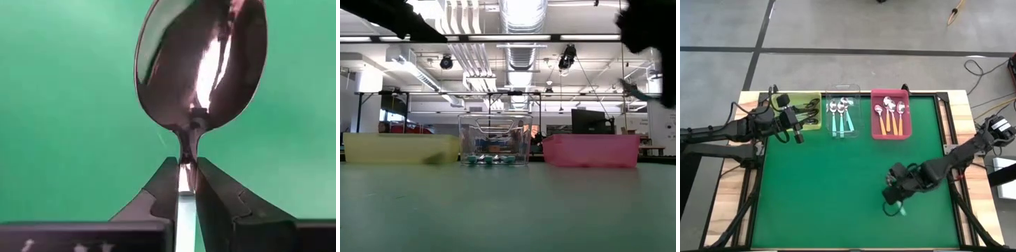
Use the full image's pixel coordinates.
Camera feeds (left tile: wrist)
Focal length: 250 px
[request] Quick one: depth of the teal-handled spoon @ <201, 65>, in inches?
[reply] Roughly 3.5 inches.
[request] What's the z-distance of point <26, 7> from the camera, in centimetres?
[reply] I'd estimate 21.3 centimetres.
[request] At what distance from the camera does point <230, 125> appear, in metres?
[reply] Roughly 0.177 metres from the viewpoint.
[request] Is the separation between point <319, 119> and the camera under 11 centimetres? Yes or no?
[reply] No.
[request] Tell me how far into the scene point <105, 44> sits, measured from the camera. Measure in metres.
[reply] Around 0.196 metres.
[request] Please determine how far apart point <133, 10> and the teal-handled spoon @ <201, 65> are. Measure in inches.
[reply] Looks like 4.8 inches.
